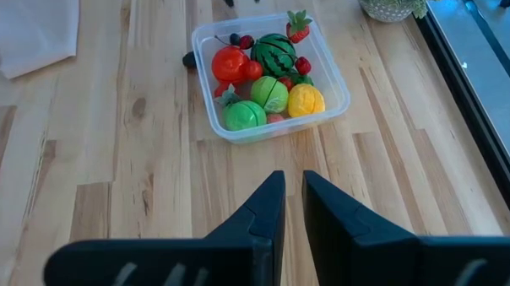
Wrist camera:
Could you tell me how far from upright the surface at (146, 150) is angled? about 90°
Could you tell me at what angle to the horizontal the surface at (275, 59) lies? about 33°
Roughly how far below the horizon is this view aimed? about 65°
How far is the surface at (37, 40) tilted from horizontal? about 4°
